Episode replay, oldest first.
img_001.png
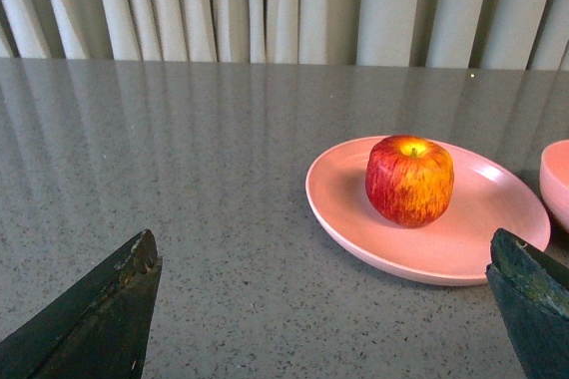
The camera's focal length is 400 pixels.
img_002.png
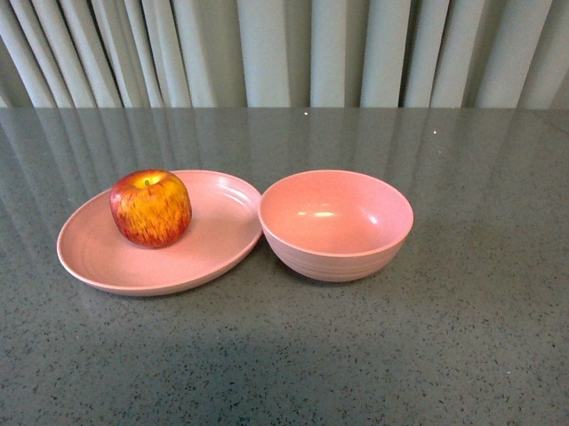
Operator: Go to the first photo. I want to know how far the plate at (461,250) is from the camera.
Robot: The distance between the camera and the plate at (461,250) comes out to 309 mm.
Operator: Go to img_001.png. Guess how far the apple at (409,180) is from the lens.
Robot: The distance between the lens and the apple at (409,180) is 296 mm.
